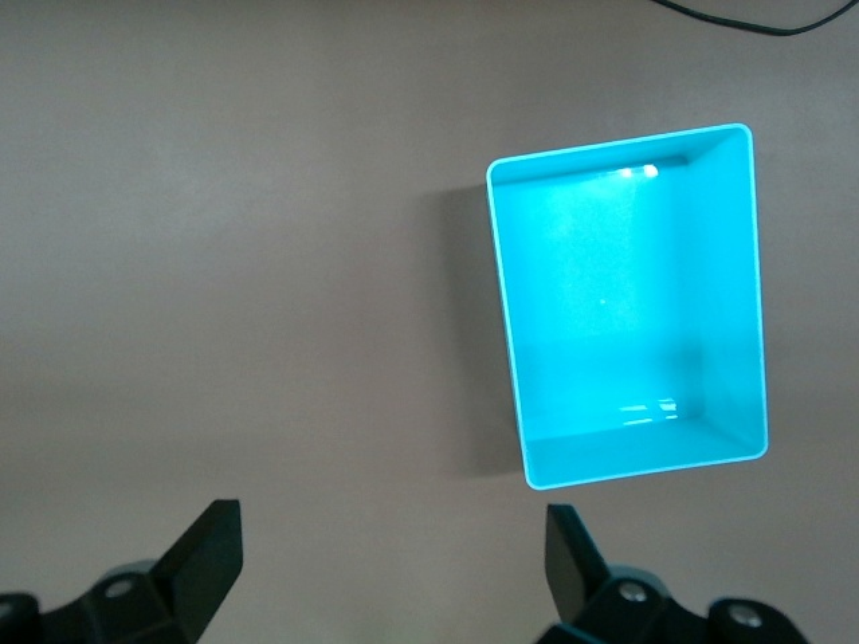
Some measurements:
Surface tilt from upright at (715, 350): 19 degrees
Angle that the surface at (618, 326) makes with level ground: 0 degrees
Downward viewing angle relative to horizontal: 82 degrees
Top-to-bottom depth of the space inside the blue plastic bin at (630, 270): 10.0 centimeters
